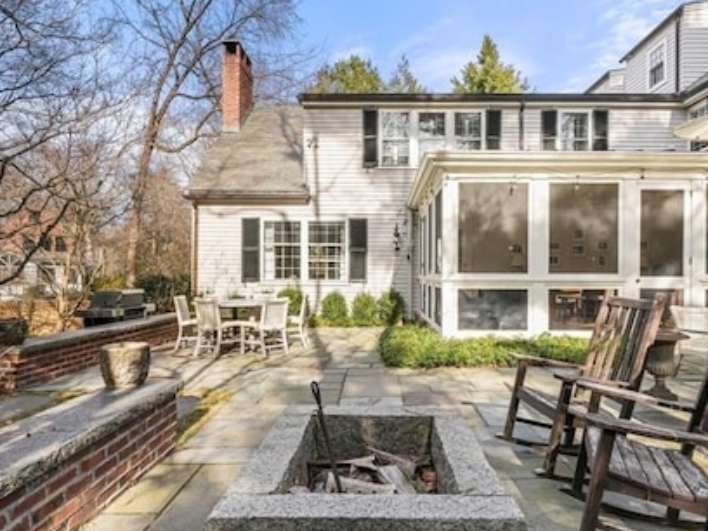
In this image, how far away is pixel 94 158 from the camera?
905 centimetres

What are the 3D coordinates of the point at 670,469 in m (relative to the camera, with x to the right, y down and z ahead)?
(1.48, 0.95, 2.28)

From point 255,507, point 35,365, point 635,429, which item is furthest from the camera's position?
point 35,365

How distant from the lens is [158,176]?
18385 mm

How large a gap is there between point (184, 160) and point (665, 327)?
1784 cm

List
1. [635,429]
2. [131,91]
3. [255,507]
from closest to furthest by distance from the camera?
[255,507] < [635,429] < [131,91]

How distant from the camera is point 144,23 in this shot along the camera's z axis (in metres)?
17.4

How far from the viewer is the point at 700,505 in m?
1.96

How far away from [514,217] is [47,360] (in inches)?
261

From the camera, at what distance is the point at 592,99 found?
12.8 meters

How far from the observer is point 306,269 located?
13.0 meters

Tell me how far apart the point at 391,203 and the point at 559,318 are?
623 cm

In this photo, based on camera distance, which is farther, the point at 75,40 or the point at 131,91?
the point at 131,91

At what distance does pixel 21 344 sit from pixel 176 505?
4.37 m

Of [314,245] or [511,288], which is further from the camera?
[314,245]

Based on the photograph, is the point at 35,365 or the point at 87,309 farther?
the point at 87,309

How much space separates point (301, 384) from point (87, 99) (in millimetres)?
4391

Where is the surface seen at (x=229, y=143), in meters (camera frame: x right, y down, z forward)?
(-3.47, -3.45, 14.81)

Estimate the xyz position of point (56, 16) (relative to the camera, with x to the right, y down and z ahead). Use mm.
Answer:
(-3508, -2945, 6364)

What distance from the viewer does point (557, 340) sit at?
23.2ft

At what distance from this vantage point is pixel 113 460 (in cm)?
296

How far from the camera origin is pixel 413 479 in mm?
2623

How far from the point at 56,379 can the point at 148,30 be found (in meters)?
14.9
